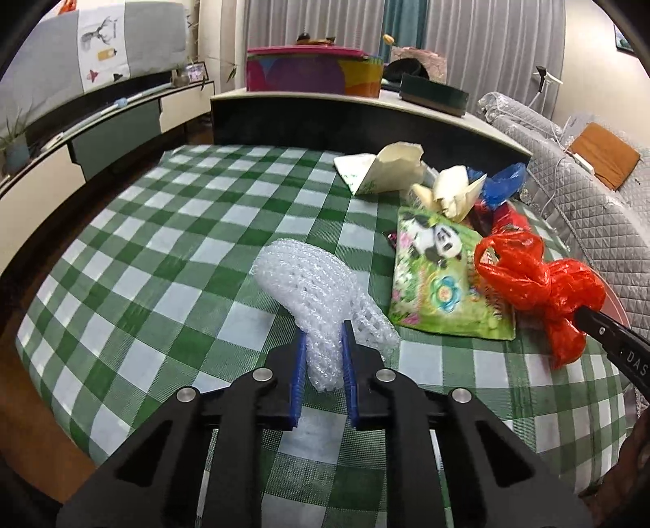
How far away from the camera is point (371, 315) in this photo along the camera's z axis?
5.36 inches

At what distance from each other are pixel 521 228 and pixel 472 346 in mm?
155

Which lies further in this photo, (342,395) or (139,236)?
(139,236)

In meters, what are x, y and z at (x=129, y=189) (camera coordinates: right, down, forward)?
(-0.275, -0.106, 0.261)

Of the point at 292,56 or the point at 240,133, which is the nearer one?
the point at 292,56

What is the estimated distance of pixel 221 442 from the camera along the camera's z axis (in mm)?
47

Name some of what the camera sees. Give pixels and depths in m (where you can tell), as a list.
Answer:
- desk (171, 260): 0.193 m
- white foam net (313, 284)

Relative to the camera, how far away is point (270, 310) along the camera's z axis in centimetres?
17.0

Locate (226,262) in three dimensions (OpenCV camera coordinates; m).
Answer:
(-0.083, -0.002, 0.198)

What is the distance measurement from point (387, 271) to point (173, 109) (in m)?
1.592

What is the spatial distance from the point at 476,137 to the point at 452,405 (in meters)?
0.412

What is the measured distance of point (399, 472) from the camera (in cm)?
4.0

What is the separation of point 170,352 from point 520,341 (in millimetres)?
273

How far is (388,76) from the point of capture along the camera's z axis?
0.618m

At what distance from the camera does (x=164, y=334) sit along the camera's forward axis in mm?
145

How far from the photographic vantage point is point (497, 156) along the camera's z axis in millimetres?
323

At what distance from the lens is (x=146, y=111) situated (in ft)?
2.856

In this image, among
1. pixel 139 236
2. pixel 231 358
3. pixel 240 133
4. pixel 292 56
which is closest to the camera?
pixel 231 358
